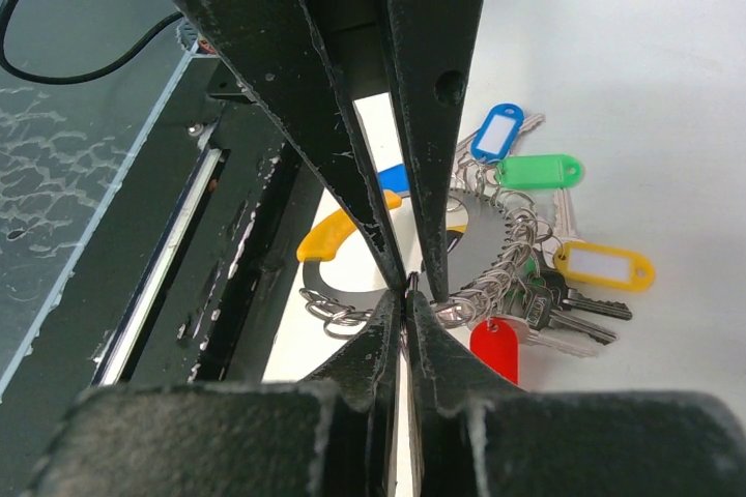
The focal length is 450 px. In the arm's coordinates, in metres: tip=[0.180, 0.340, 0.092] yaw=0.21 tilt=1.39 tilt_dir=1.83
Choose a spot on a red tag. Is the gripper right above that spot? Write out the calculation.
Red tag: pixel (491, 339)
Going straight down, the gripper lands at: (443, 361)
Error right in the image ≈ 0.026 m
Error up in the image ≈ 0.005 m
Image right, in the arm's axes = (cos(yaw), sin(yaw)) = (cos(0.21), sin(0.21)) = (0.978, 0.208)
Image up, in the arm's axes = (-sin(yaw), cos(yaw)) = (-0.208, 0.978)
Move = error right * image right + error up * image up = 0.026 * (0.978, 0.208) + 0.005 * (-0.208, 0.978) = (0.024, 0.010) m
Goal = tip + move = (0.180, 0.340) + (0.024, 0.010) = (0.204, 0.350) m
Distance to move = sqrt(0.024^2 + 0.010^2) = 0.026 m
Lined up (within 0.02 m)? 0.026 >= 0.02, so no
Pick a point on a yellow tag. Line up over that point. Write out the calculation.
Yellow tag: pixel (607, 266)
Going straight down, the gripper lands at: (443, 361)
Error right in the image ≈ 0.087 m
Error up in the image ≈ 0.044 m
Image right, in the arm's axes = (cos(yaw), sin(yaw)) = (cos(0.21), sin(0.21)) = (0.978, 0.208)
Image up, in the arm's axes = (-sin(yaw), cos(yaw)) = (-0.208, 0.978)
Move = error right * image right + error up * image up = 0.087 * (0.978, 0.208) + 0.044 * (-0.208, 0.978) = (0.076, 0.061) m
Goal = tip + move = (0.180, 0.340) + (0.076, 0.061) = (0.256, 0.401) m
Distance to move = sqrt(0.076^2 + 0.061^2) = 0.097 m
Lined up before moving (within 0.02 m)? 0.097 >= 0.02, so no
